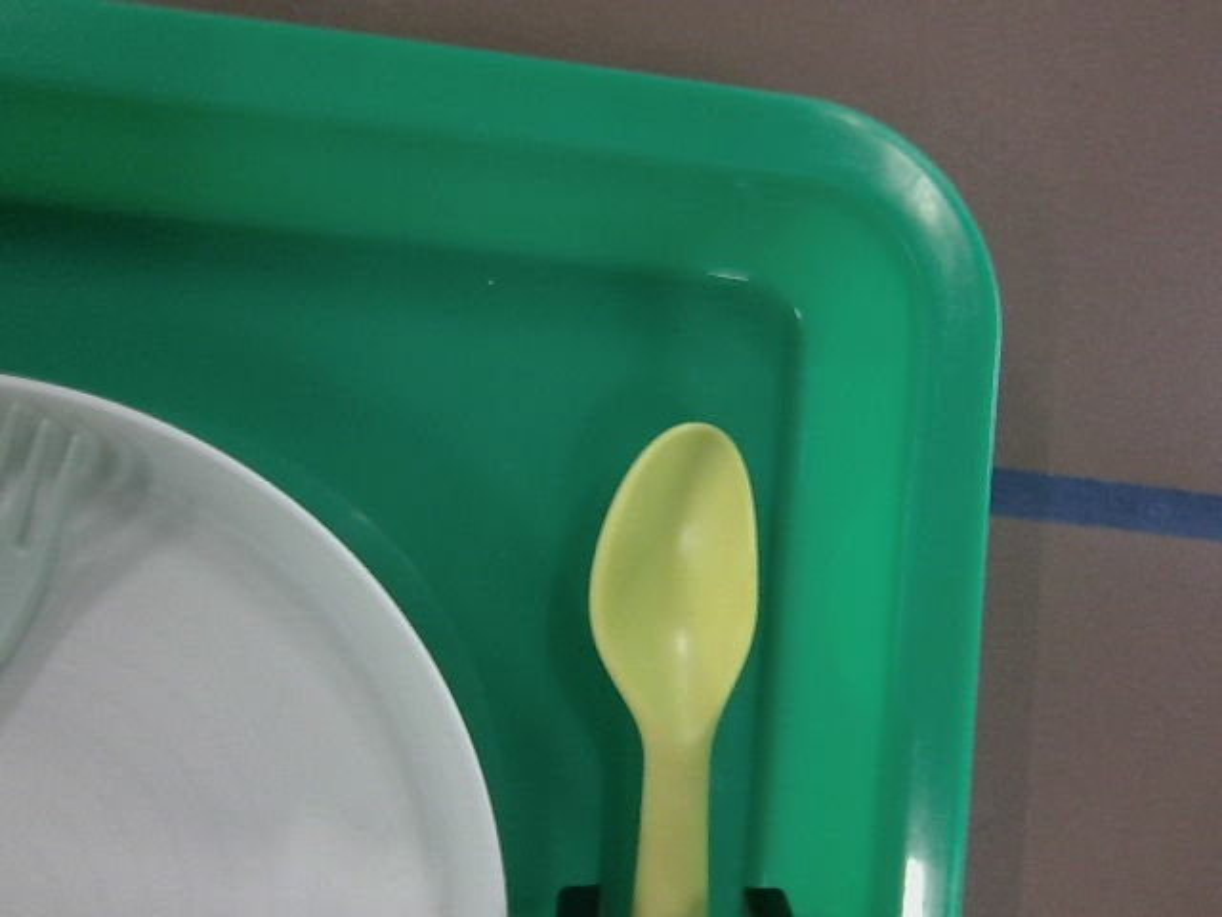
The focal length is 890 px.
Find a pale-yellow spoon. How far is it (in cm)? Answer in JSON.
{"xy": [673, 581], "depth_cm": 15.0}
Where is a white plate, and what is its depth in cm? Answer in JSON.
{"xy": [235, 736], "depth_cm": 15.0}
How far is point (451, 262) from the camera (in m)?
0.164
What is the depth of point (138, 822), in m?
0.147
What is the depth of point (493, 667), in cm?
16.2
